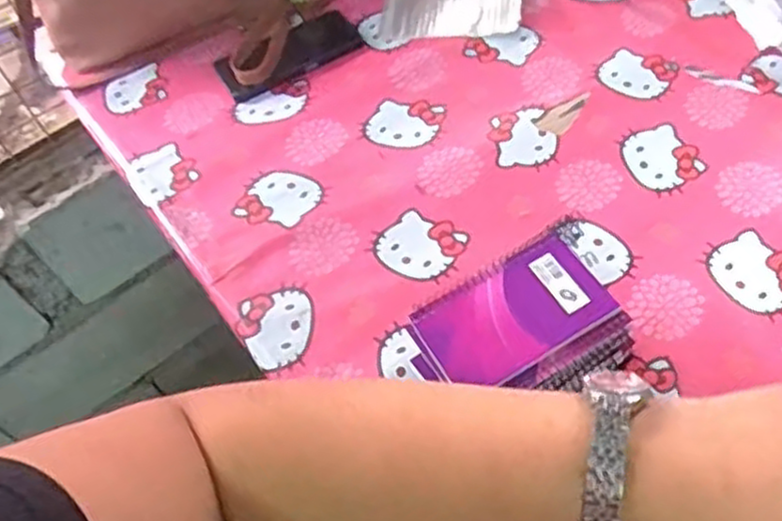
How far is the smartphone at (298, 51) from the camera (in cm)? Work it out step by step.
Opposite edges: (224, 84), (354, 25)
Physical size across the line of sight ≈ 17.1 cm
Size in the image = √((354 − 224)² + (84 − 25)²) = 143 px
Focal length ≈ 750 px
Distance = focal length × physical size / size in the image = 750 × 17.1 / 143 = 89.7 cm
